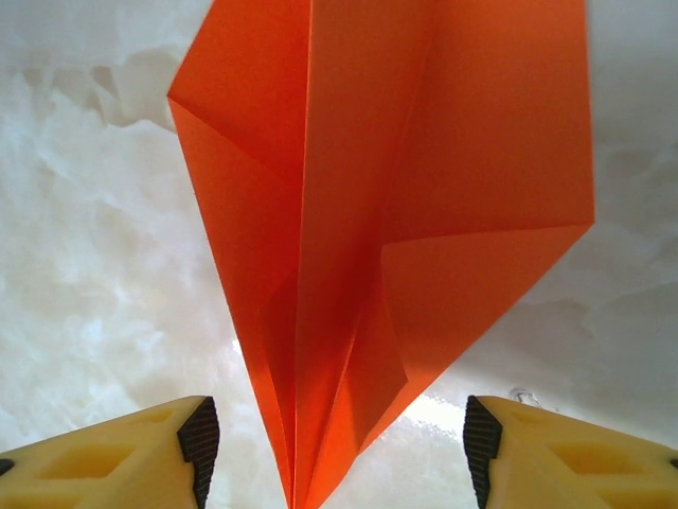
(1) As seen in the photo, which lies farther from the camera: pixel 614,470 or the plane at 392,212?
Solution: plane at 392,212
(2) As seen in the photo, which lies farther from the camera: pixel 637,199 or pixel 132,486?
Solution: pixel 637,199
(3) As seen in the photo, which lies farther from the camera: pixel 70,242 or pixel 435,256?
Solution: pixel 70,242
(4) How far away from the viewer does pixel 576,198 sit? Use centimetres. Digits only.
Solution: 10.5
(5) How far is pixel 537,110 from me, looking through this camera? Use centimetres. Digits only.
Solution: 10.5
